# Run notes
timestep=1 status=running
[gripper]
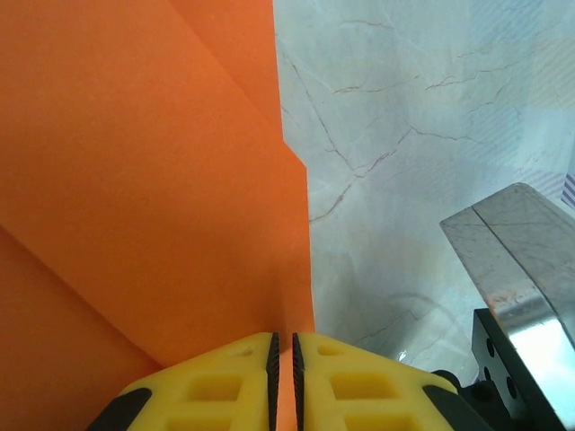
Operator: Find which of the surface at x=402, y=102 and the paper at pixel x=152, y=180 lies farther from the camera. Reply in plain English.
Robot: The surface at x=402, y=102 is farther.
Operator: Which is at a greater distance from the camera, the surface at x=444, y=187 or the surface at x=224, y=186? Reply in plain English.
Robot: My answer is the surface at x=444, y=187.
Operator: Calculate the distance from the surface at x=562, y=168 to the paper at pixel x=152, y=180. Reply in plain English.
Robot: I get 0.480 m.
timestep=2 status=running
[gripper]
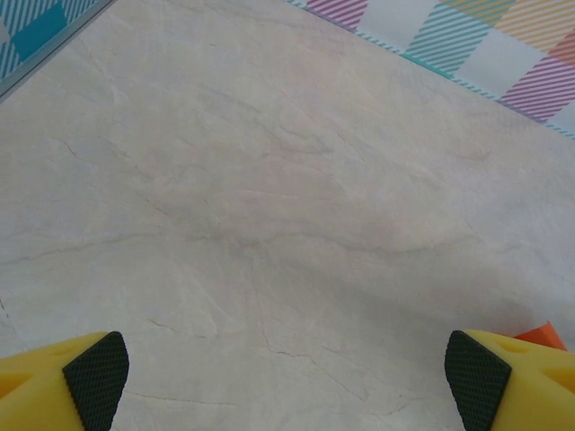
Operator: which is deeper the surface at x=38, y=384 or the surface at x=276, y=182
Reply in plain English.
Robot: The surface at x=276, y=182 is further.
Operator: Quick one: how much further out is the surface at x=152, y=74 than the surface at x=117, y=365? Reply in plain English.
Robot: Something like 0.318 m.
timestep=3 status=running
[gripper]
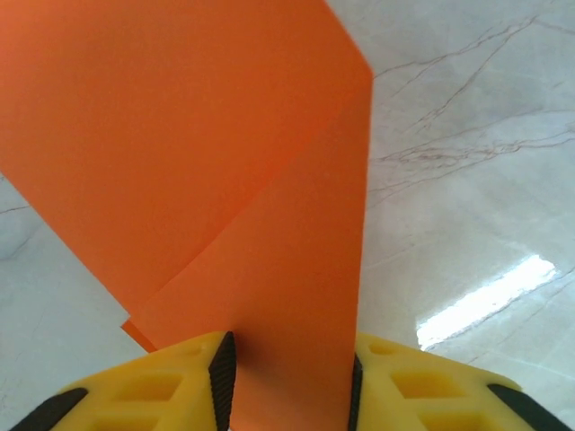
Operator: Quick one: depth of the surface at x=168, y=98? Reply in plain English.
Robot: Roughly 0.112 m.
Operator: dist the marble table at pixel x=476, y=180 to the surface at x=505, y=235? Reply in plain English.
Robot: Just about 0.019 m.
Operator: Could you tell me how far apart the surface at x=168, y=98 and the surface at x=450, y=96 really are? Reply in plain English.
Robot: Straight line: 0.088 m.
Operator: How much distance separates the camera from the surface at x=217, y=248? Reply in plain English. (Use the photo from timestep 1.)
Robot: Somewhere near 0.074 m.
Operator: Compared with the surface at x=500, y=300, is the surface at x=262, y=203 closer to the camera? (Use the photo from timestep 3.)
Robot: Yep.
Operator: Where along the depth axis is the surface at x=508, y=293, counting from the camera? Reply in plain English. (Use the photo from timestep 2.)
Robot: About 0.394 m from the camera.
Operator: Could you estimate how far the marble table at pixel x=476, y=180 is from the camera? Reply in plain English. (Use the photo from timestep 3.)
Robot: Close to 0.107 m.
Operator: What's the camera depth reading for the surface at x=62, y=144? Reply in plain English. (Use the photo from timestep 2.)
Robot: About 0.342 m from the camera.
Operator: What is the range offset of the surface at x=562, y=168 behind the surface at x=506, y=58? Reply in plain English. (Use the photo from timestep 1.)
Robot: Just about 0.215 m.
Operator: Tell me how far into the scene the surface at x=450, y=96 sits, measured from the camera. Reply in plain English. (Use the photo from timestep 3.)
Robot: 0.108 m.
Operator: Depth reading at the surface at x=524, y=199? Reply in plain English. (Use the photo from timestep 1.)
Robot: Approximately 0.083 m.
